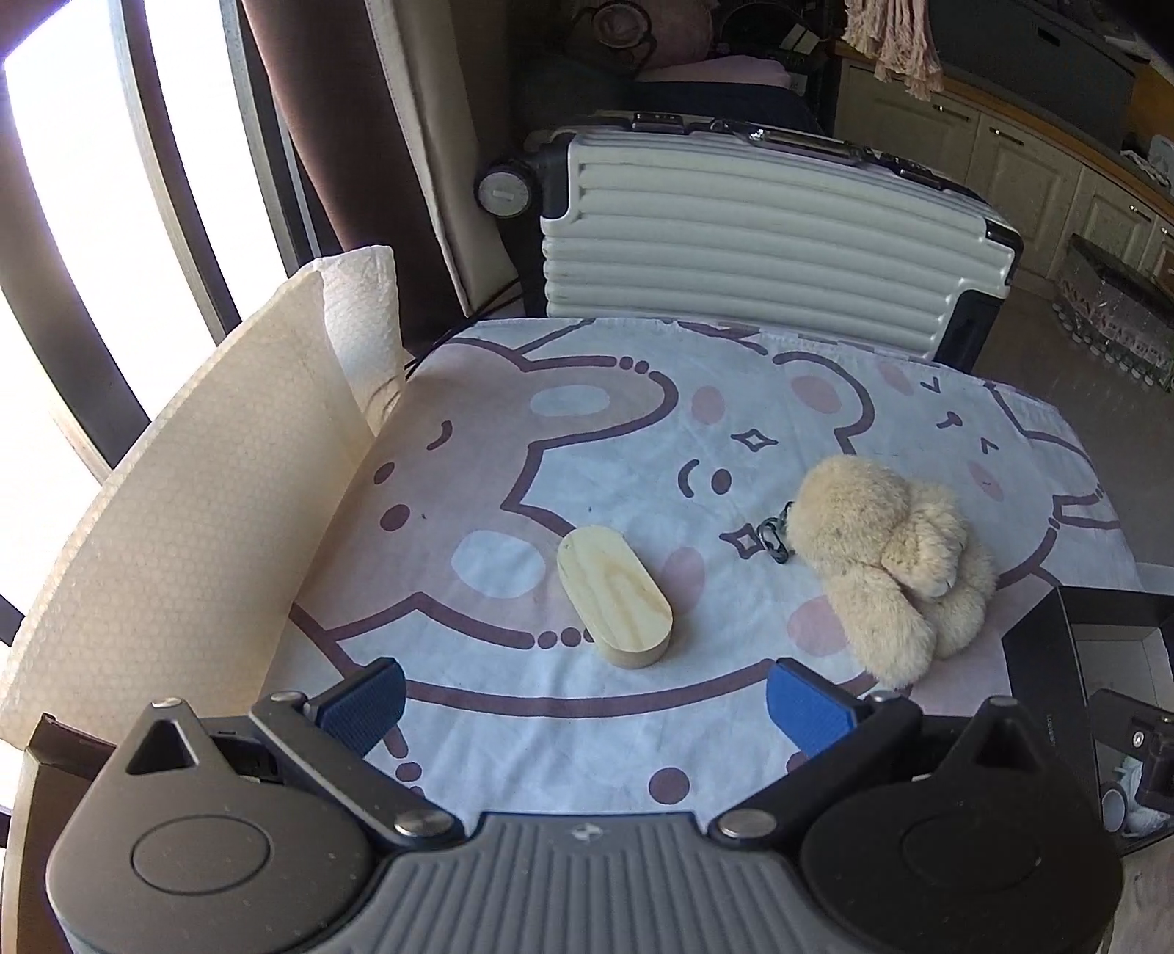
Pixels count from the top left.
Query: I'd like to know the width of the oval wooden block. [m] Digits only.
Result: 0.047
Query: whats closer to the camera the beige plush toy or the white ribbed suitcase
Result: beige plush toy
Query: What depth would a depth sensor at the camera report for the oval wooden block, in m? Digits only.
Result: 0.312
